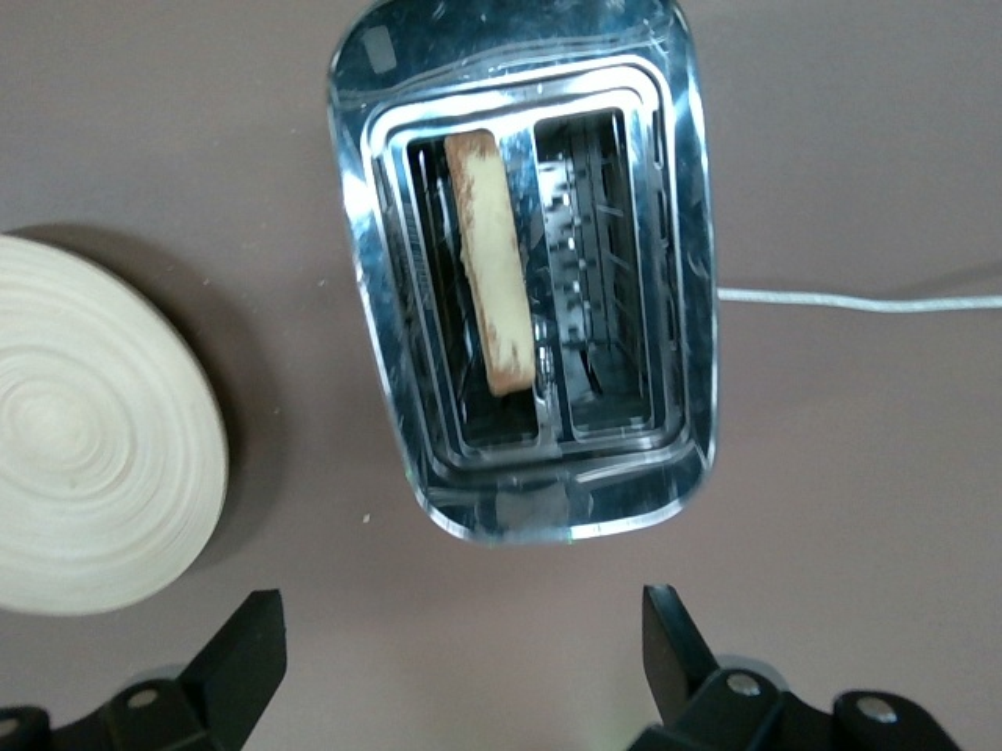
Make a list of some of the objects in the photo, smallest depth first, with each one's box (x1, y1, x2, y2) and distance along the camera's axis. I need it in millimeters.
1. bread slice: [445, 130, 535, 396], 231 mm
2. silver metal toaster: [329, 0, 717, 544], 241 mm
3. round wooden plate: [0, 236, 229, 615], 476 mm

